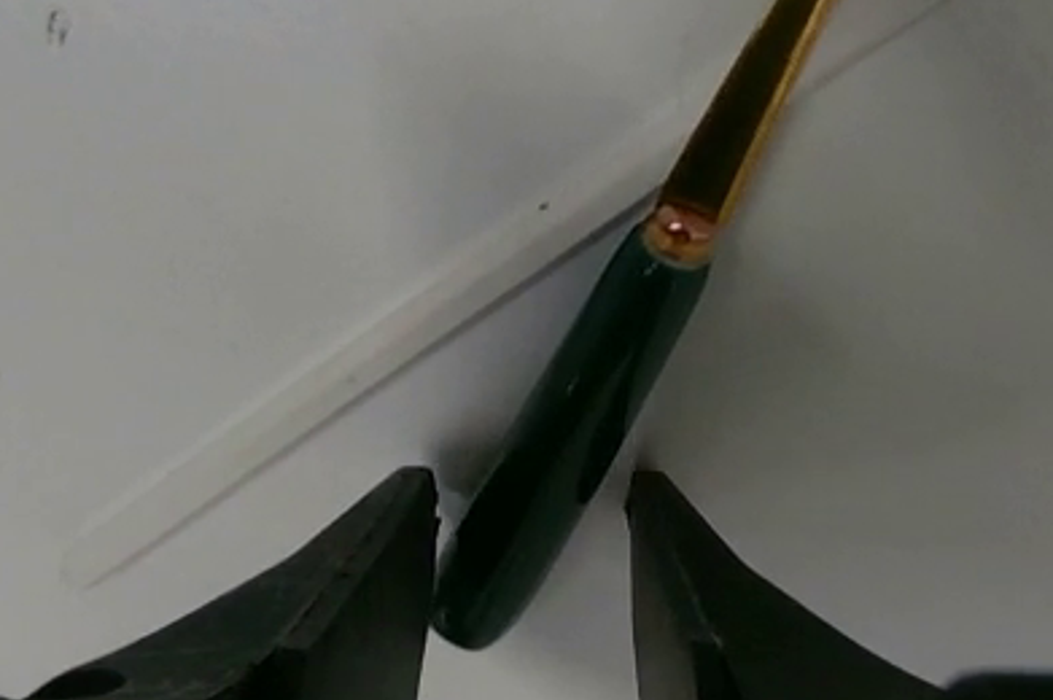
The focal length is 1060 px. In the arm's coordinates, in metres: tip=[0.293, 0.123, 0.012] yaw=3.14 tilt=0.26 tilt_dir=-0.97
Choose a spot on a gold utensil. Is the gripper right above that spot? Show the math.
Gold utensil: at (588, 418)
Where the gripper would land: (528, 491)
Gap right in the picture ≈ 0.009 m
Gap up in the picture ≈ 0.020 m
Picture right, in the arm's axes = (cos(yaw), sin(yaw)) = (cos(3.14), sin(3.14)) = (-1.000, 0.002)
Picture up, in the arm's axes = (-sin(yaw), cos(yaw)) = (-0.002, -1.000)
Move = gap right × picture right + gap up × picture up = 0.009 × (-1.000, 0.002) + 0.020 × (-0.002, -1.000) = (-0.009, -0.020) m
New position = tip + move = (0.293, 0.123) + (-0.009, -0.020) = (0.284, 0.103) m
Length of the move = √((-0.009)² + (-0.020)²) = 0.022 m
Lined up (within 0.02 m)? 0.022 ≥ 0.02, so no
